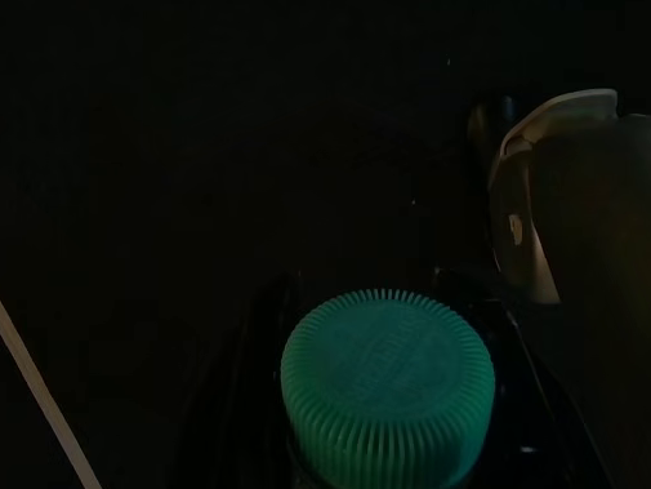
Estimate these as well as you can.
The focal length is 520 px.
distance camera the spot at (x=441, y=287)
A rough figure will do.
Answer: The range from the camera to the spot at (x=441, y=287) is 91 millimetres.
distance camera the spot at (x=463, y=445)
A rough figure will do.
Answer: The range from the camera to the spot at (x=463, y=445) is 62 millimetres.
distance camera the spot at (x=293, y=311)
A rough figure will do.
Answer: The range from the camera to the spot at (x=293, y=311) is 84 millimetres.
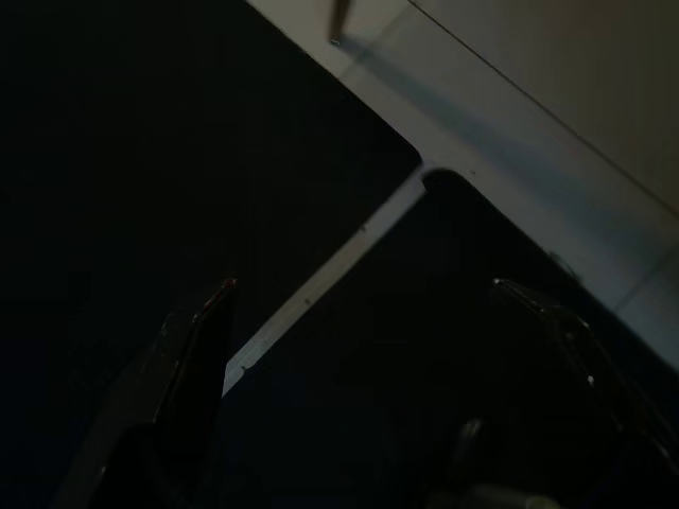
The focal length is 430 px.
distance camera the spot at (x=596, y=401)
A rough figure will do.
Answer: The range from the camera to the spot at (x=596, y=401) is 72 millimetres.
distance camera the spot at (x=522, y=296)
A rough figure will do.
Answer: The range from the camera to the spot at (x=522, y=296) is 97 millimetres.
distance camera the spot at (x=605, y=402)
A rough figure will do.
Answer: The range from the camera to the spot at (x=605, y=402) is 71 millimetres.
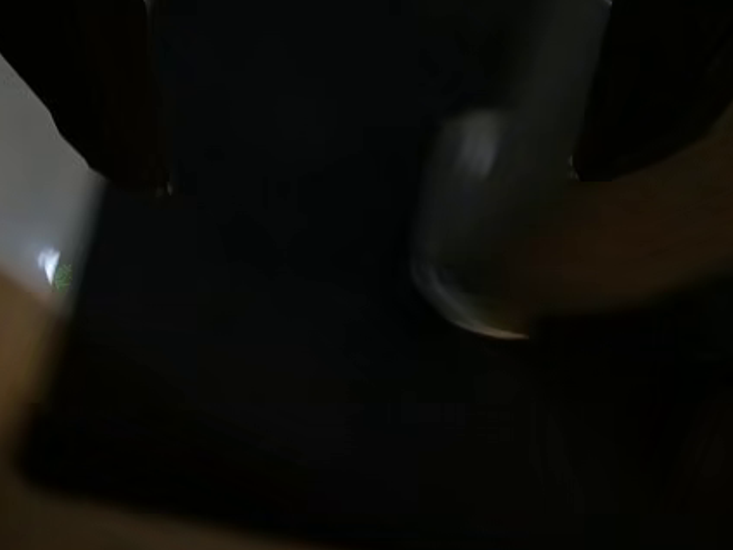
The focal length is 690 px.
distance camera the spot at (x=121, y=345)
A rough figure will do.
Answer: The range from the camera to the spot at (x=121, y=345) is 514 millimetres.
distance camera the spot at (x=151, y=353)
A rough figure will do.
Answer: The range from the camera to the spot at (x=151, y=353) is 513 millimetres.
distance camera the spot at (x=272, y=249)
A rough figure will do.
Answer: The range from the camera to the spot at (x=272, y=249) is 534 millimetres.
